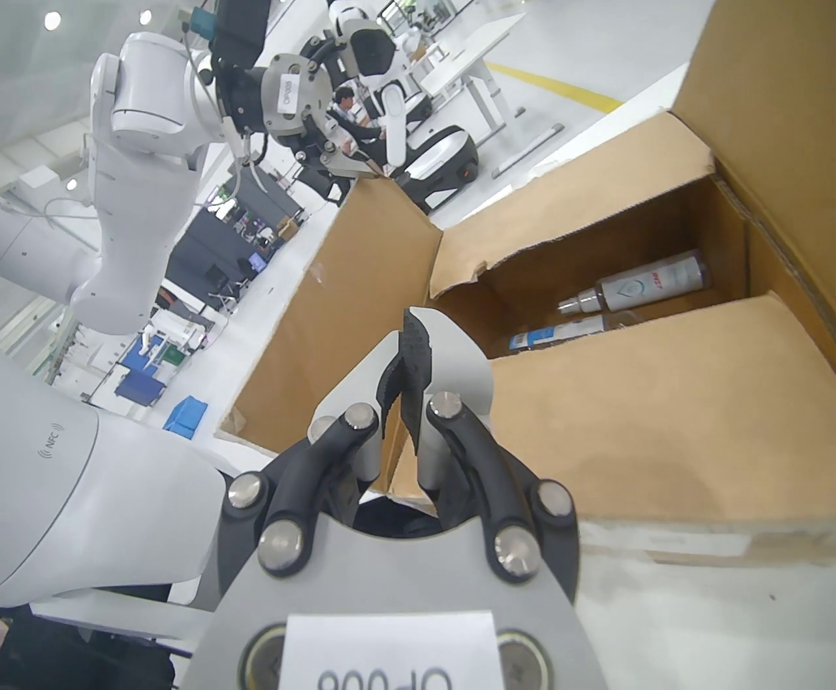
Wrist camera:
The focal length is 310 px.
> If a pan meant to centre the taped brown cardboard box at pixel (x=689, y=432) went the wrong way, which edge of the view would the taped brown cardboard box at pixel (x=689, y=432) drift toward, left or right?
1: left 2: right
2
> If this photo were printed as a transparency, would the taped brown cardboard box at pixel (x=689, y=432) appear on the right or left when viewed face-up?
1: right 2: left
1
